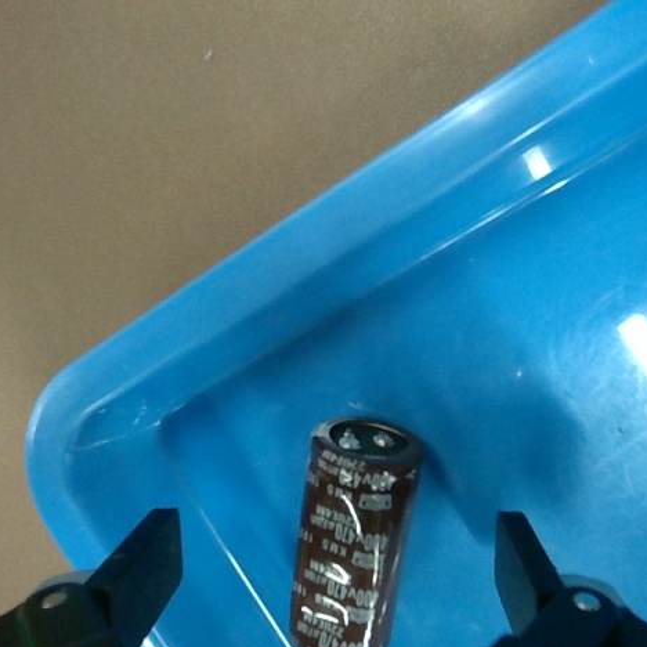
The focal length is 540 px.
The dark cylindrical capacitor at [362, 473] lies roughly 0.047 m from the fingertips.
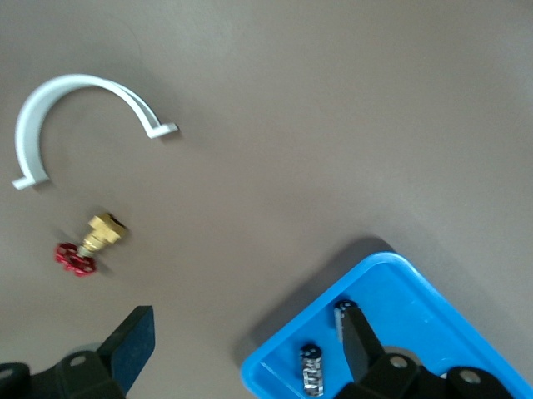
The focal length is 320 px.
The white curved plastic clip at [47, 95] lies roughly 0.349 m from the fingertips.
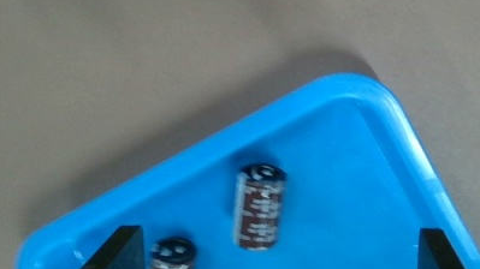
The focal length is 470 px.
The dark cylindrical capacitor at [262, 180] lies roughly 0.114 m from the fingertips.
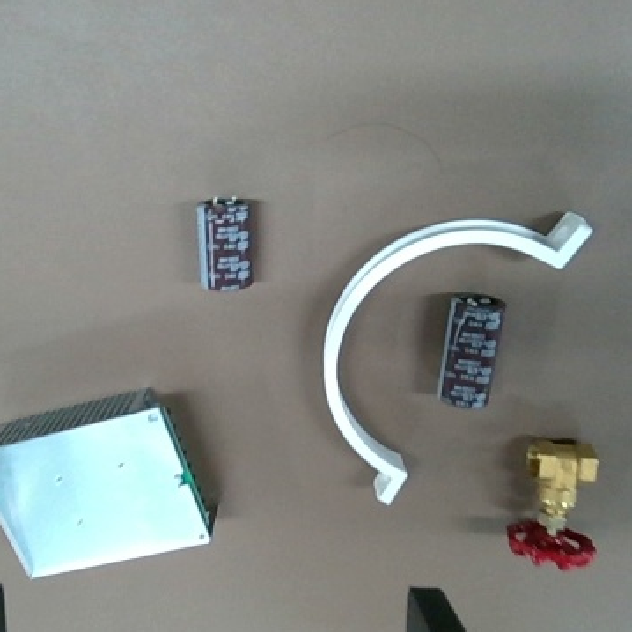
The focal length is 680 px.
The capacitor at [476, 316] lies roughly 0.264 m from the fingertips.
